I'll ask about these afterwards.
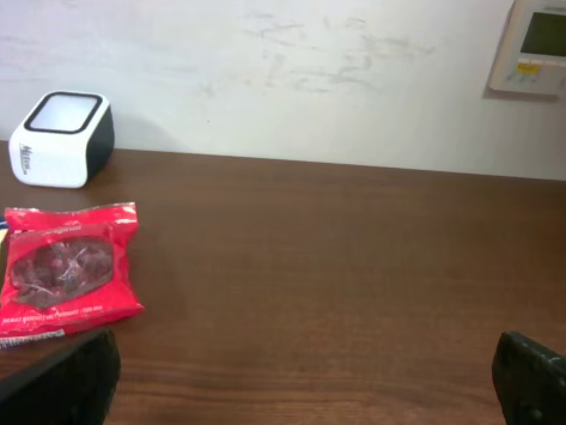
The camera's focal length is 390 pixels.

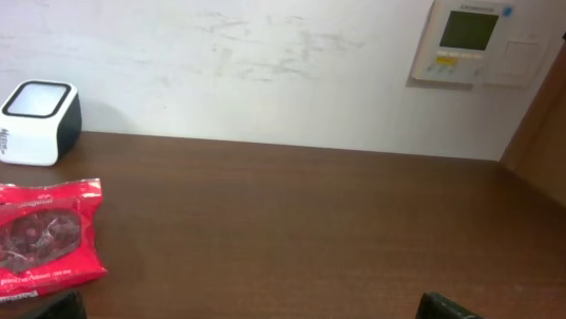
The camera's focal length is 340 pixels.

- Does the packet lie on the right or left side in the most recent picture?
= left
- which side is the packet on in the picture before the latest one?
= left
